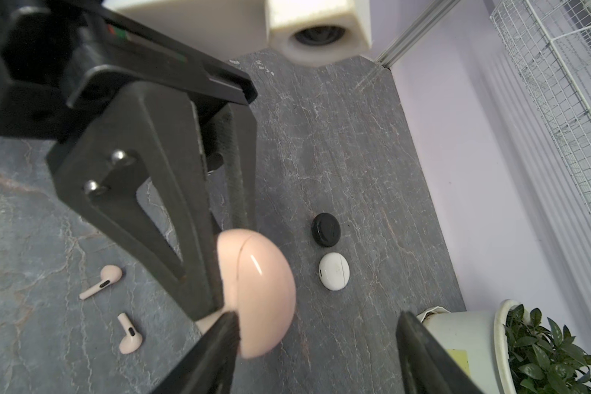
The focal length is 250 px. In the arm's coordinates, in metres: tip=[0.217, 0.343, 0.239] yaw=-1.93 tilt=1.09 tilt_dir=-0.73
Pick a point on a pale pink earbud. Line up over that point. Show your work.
Pale pink earbud: pixel (110, 274)
Spot straight below the gripper: (193, 330)
Gap right in the picture: about -0.084 m
Gap up in the picture: about 0.041 m
Picture right, in the arm's axes = (cos(yaw), sin(yaw)) = (cos(-1.93), sin(-1.93)) = (-0.352, -0.936)
Picture up, in the arm's axes = (-sin(yaw), cos(yaw)) = (0.936, -0.352)
Move = gap right * picture right + gap up * picture up = -0.084 * (-0.352, -0.936) + 0.041 * (0.936, -0.352) = (0.068, 0.064) m
New position = tip + move = (0.217, 0.343) + (0.068, 0.064) = (0.285, 0.407) m
Length of the move = sqrt(0.068^2 + 0.064^2) = 0.093 m
Lined up before the move (within 0.02 m)? 0.093 >= 0.02, so no
